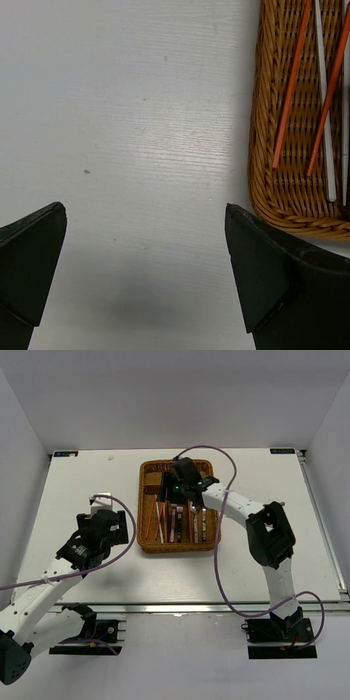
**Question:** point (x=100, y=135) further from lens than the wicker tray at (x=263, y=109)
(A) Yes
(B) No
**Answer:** A

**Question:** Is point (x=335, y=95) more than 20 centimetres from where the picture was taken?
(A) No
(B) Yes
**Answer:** B

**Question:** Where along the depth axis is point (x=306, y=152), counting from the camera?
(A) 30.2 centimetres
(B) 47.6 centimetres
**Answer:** A

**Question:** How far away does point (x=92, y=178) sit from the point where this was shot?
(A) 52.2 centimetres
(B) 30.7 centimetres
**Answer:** B

